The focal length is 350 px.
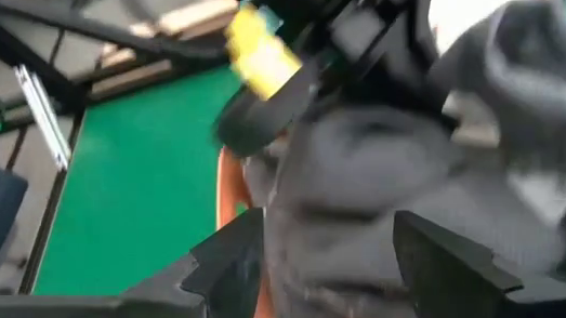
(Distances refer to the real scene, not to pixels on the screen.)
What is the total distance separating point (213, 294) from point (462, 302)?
50 millimetres

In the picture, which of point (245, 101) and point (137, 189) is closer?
point (245, 101)

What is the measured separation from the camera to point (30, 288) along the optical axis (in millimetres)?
443

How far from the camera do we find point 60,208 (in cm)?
49.6

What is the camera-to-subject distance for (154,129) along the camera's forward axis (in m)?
0.510

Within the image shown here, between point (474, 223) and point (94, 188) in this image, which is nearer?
point (474, 223)

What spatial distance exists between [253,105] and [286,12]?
2.53 inches

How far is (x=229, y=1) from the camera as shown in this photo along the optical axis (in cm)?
58.2

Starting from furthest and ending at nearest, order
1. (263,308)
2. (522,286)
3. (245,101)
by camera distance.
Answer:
(263,308), (245,101), (522,286)

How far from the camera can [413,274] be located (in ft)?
0.297

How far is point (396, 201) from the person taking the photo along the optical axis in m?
0.184

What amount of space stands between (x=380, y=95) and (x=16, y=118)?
0.677 meters

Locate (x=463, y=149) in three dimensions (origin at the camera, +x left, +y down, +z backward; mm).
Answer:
(-98, -5, -184)

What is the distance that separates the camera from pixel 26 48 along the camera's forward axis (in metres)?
0.493

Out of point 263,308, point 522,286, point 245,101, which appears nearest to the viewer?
point 522,286

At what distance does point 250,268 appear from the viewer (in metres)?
0.088

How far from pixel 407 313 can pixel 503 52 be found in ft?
0.468

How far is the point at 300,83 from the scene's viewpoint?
125 millimetres

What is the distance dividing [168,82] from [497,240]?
0.506 meters

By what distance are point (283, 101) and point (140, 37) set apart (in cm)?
45.0

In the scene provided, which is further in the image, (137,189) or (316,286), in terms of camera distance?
(137,189)

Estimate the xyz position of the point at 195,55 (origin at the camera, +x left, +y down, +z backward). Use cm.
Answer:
(12.8, -15.1, -51.8)

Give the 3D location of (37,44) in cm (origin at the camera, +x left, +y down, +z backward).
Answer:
(35.0, -16.3, -50.9)
